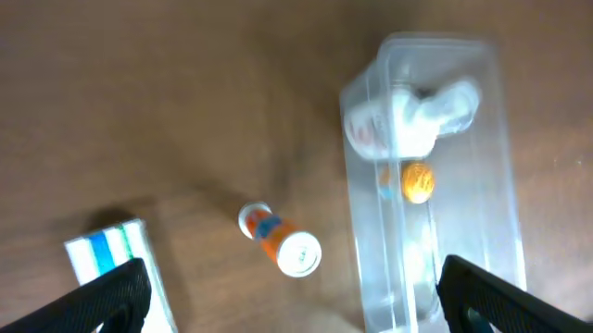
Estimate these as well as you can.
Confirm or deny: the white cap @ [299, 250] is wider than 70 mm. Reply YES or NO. NO.
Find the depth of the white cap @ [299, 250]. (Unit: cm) Looks like 18.0 cm.
